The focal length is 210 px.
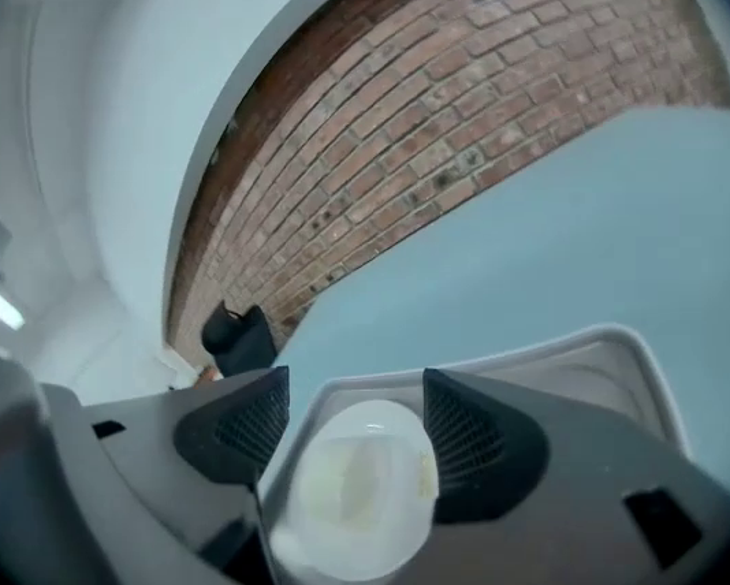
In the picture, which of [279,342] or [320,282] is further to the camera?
[279,342]

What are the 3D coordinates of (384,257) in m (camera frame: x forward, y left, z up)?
(0.636, -0.062, 0.108)

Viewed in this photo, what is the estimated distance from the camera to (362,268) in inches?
28.04

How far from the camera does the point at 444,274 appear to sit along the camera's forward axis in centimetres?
34.3

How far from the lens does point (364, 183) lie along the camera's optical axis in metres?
0.567

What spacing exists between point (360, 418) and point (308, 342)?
1.210 feet

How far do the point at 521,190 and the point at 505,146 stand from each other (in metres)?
0.171

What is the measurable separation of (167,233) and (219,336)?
584mm

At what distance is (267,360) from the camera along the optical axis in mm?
795

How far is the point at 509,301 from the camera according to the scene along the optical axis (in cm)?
20.6

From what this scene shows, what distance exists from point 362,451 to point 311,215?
67.9cm

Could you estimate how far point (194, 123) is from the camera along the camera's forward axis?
0.409m

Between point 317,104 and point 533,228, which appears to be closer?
point 533,228

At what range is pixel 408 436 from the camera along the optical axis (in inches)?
5.86

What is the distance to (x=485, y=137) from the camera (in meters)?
0.409

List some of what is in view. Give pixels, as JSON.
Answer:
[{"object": "plate", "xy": [356, 491]}]

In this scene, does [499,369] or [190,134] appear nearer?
[499,369]

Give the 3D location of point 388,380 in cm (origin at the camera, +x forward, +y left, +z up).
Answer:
(20.9, -2.5, -9.2)
